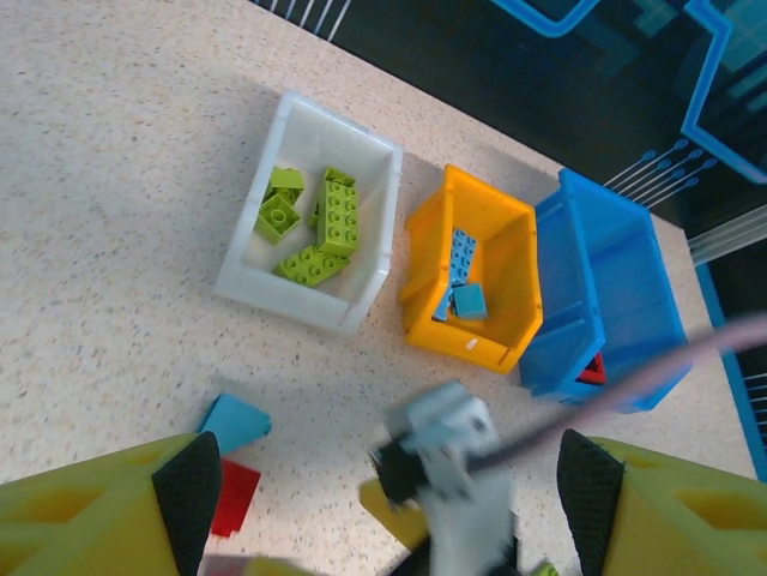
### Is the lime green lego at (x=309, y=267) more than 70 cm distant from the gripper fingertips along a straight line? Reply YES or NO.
NO.

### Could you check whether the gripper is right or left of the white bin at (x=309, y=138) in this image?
Right.

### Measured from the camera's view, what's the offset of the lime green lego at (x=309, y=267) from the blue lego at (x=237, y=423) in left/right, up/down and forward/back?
Right 3.6 cm, up 11.1 cm, forward 8.9 cm.

